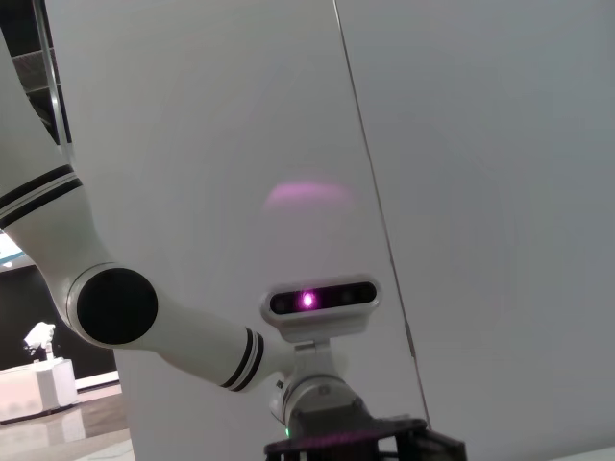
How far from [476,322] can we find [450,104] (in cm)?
29.9

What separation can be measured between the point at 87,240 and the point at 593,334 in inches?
26.14

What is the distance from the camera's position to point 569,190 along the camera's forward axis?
79.6cm

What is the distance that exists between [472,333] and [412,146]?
0.876ft

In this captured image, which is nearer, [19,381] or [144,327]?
[144,327]

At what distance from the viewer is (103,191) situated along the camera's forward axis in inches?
31.06

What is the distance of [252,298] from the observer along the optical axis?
78.7 centimetres

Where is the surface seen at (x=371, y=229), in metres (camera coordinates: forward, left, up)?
(0.791, -0.078, 0.004)

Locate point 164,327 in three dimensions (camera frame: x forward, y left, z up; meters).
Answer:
(0.450, 0.115, -0.073)

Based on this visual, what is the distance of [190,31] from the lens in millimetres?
792

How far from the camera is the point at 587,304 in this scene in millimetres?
792

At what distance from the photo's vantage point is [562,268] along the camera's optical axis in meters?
0.793

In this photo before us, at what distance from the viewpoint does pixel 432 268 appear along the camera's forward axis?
79.2 cm

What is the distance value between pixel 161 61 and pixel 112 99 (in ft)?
0.273

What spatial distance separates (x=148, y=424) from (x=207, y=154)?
369 millimetres

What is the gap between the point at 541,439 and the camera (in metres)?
0.788

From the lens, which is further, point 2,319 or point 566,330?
point 2,319

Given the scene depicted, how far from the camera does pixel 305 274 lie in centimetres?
78.8

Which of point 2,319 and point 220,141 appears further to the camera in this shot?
point 2,319

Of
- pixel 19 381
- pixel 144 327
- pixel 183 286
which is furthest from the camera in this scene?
pixel 19 381

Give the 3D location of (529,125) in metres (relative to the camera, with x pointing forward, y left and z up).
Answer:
(0.797, -0.293, 0.145)

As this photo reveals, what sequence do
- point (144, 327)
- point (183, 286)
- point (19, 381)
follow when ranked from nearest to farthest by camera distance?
point (144, 327)
point (183, 286)
point (19, 381)

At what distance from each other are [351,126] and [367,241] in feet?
0.522
